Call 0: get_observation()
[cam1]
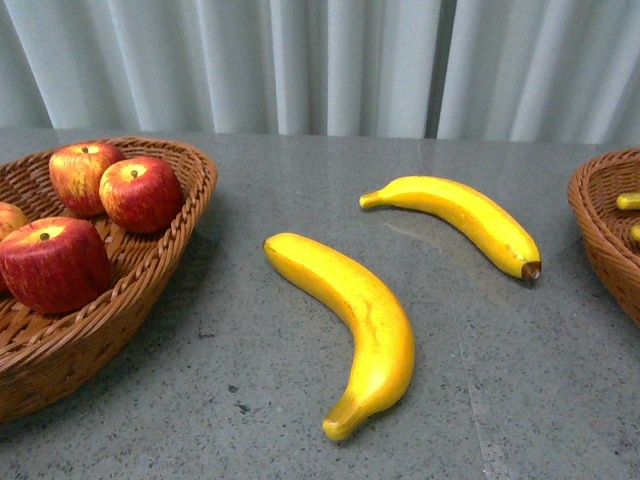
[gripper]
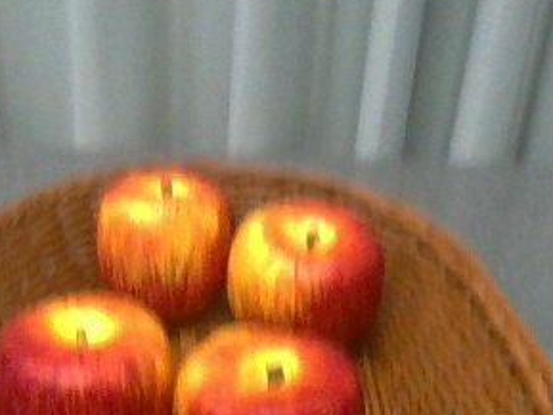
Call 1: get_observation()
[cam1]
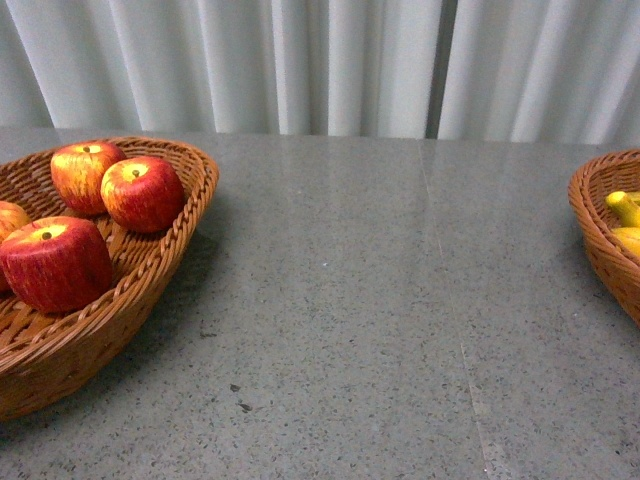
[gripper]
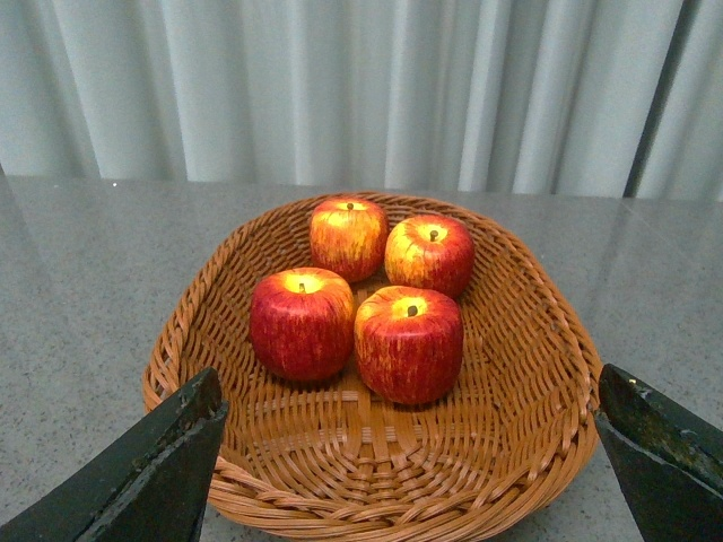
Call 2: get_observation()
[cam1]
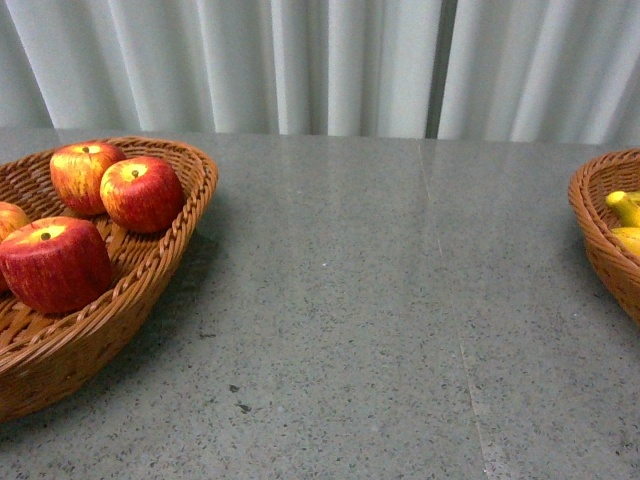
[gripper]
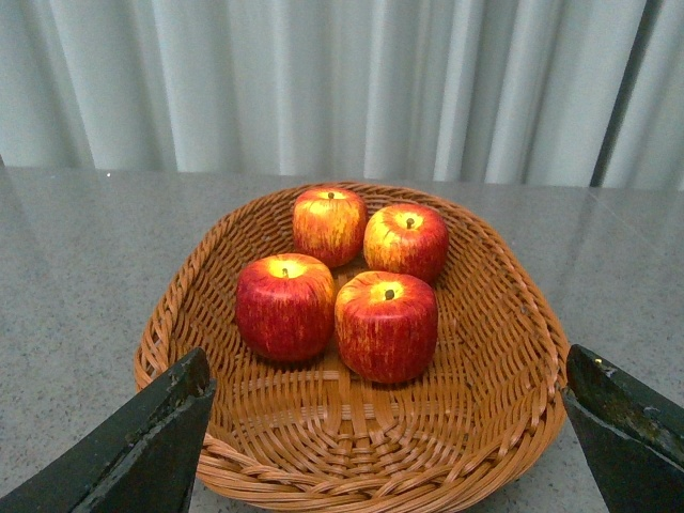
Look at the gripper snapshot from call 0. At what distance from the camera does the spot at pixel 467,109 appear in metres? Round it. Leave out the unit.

0.68

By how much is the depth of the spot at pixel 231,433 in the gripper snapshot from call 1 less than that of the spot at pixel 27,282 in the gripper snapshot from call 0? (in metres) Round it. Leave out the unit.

0.11

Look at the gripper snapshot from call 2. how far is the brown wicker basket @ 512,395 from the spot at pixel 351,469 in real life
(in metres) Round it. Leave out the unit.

0.10

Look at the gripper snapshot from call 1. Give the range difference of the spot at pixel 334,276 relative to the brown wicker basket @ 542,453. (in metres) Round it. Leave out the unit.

0.12

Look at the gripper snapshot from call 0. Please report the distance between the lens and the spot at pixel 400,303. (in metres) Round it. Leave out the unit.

0.36

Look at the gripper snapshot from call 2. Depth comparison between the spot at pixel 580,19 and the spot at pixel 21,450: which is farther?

spot at pixel 580,19

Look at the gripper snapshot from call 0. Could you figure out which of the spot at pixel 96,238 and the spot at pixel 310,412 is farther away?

spot at pixel 96,238

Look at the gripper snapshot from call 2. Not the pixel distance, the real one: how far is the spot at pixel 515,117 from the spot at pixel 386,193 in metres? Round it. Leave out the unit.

0.31

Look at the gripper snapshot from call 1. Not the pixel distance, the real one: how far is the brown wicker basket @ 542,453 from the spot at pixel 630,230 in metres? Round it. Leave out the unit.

0.47

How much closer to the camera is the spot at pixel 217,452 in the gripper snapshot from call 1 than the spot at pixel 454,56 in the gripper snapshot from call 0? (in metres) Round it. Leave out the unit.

0.58

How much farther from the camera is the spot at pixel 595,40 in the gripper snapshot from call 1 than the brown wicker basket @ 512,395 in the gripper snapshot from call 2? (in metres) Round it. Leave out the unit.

0.35

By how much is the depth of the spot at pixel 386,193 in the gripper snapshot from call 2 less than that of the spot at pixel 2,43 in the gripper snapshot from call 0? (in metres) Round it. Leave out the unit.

0.23

